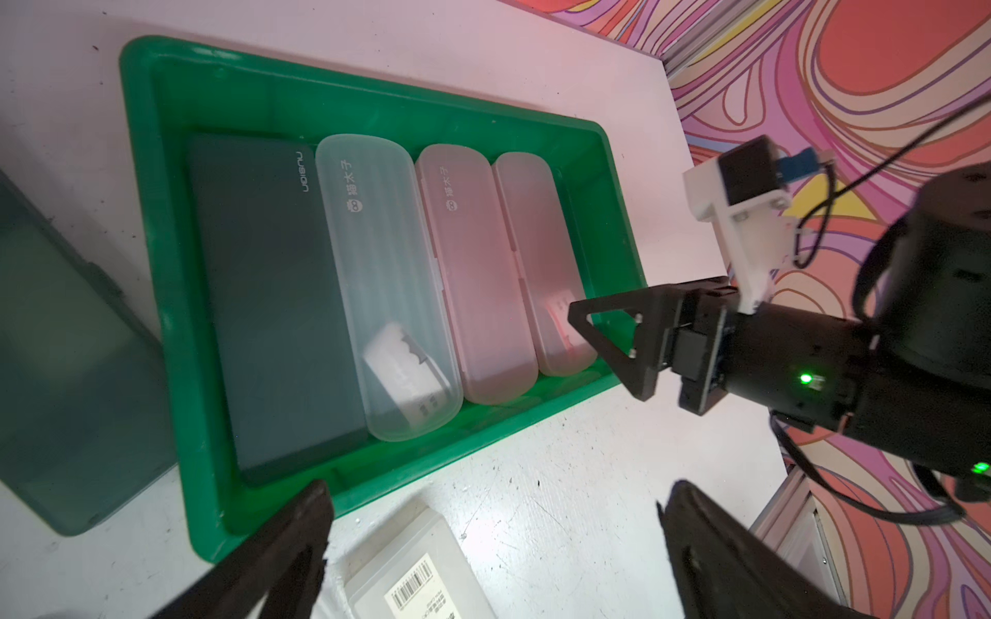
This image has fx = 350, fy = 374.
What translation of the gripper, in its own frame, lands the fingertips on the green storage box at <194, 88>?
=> 0.168 m to the left; 0.101 m up; 0.160 m forward
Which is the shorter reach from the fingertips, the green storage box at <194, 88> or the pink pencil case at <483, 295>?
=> the pink pencil case
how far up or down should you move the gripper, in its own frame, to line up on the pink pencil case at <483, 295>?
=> 0.041 m down
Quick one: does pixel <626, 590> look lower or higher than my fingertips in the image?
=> lower
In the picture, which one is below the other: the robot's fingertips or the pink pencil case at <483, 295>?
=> the robot's fingertips
